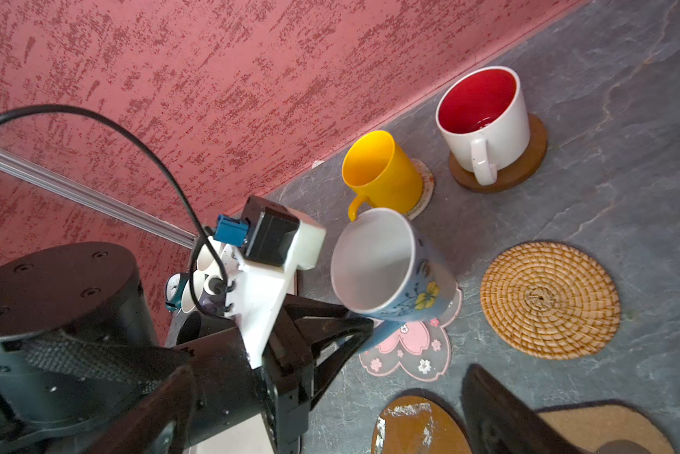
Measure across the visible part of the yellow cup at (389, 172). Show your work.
True size ≈ 9.6 cm
Opposite edges: (343, 180), (415, 168)
Size in the image = sqrt((415 - 343)^2 + (180 - 168)^2) = 73 px
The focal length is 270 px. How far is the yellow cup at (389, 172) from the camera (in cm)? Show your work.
Distance = focal length * true size / size in the image = 270 * 9.6 / 73 = 35.5 cm
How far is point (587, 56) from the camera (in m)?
0.332
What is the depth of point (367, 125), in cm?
55.9
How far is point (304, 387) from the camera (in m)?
0.163
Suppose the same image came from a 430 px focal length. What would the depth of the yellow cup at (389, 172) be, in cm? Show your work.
Distance = focal length * true size / size in the image = 430 * 9.6 / 73 = 56.5 cm
